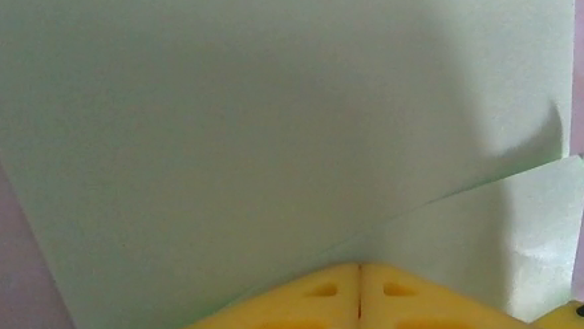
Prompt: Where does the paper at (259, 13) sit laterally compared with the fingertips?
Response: 1.4 cm to the left

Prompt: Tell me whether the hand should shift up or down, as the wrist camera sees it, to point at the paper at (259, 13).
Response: Up

